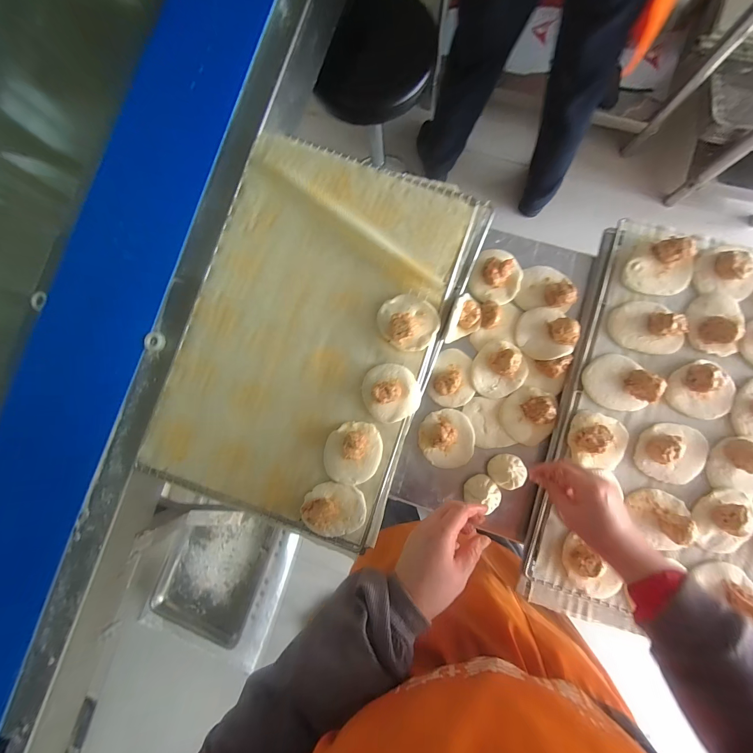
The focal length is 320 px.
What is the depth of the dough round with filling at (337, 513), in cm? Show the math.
Edge pixels: (300, 509), (366, 509)
Actual size ≈ 10.3 cm
Apparent size = 366 − 300 = 66 px
Distance = focal length × actual size ÷ apparent size = 320 × 10.3 ÷ 66 = 49.9 cm
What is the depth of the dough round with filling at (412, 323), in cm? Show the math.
Edge pixels: (376, 323), (439, 323)
Actual size ≈ 9.8 cm
Apparent size = 439 − 376 = 63 px
Distance = focal length × actual size ÷ apparent size = 320 × 9.8 ÷ 63 = 49.8 cm
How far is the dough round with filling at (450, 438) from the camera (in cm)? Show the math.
Edge pixels: (446, 408), (446, 469)
Actual size ≈ 9.8 cm
Apparent size = 469 − 408 = 61 px
Distance = focal length × actual size ÷ apparent size = 320 × 9.8 ÷ 61 = 51.4 cm
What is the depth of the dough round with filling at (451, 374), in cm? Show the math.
Edge pixels: (451, 348), (451, 408)
Actual size ≈ 9.9 cm
Apparent size = 408 − 348 = 60 px
Distance = focal length × actual size ÷ apparent size = 320 × 9.9 ÷ 60 = 52.8 cm
